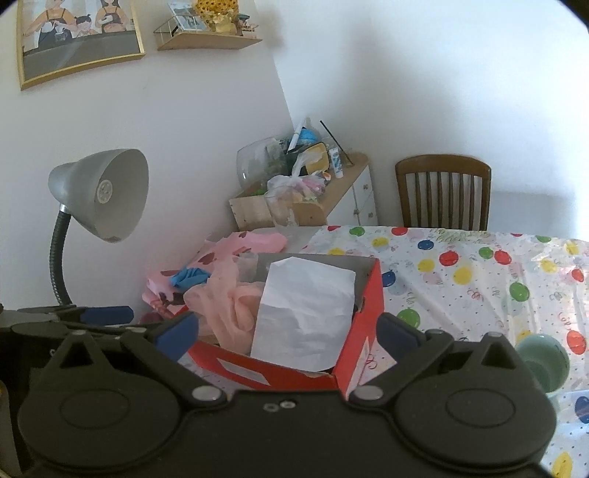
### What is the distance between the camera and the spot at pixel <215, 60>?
81.5 centimeters

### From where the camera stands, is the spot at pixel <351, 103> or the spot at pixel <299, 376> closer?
the spot at pixel <299, 376>

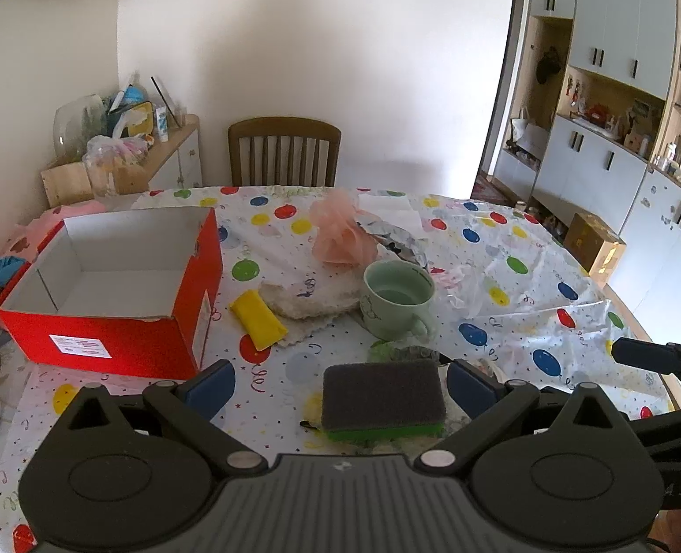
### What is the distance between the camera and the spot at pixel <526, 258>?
60.1 centimeters

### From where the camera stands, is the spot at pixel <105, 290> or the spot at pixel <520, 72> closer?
the spot at pixel <105, 290>

